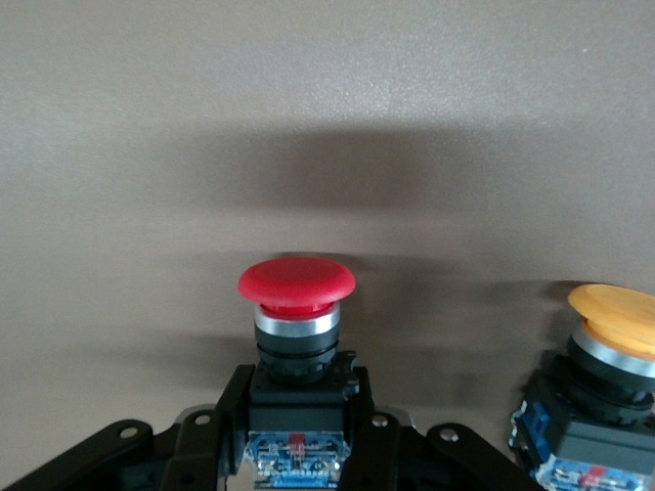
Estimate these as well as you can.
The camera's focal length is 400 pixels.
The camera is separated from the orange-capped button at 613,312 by 12.7cm.
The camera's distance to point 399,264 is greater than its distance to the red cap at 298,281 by 2.6cm.
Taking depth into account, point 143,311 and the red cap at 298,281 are 8.9cm apart.
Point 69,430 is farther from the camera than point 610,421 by 6.8cm.
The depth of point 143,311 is 17.6cm.
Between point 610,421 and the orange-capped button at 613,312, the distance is 3.9cm.
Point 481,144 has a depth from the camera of 14.0cm.
